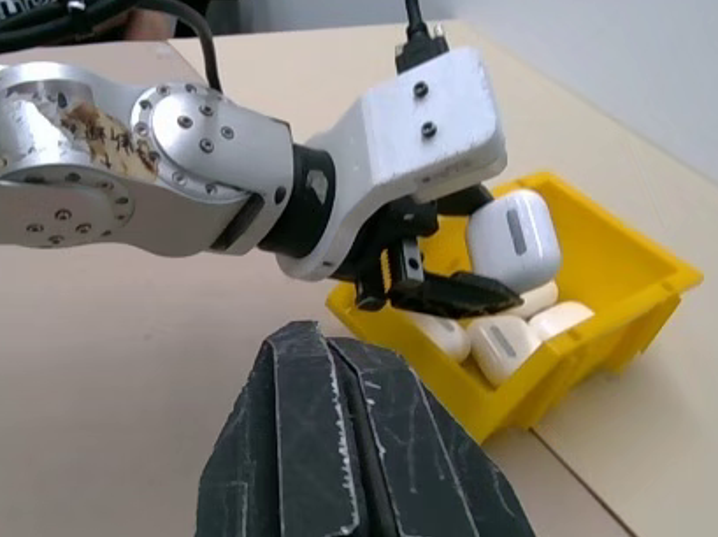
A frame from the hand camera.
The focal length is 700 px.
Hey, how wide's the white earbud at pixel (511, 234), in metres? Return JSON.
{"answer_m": 0.038}
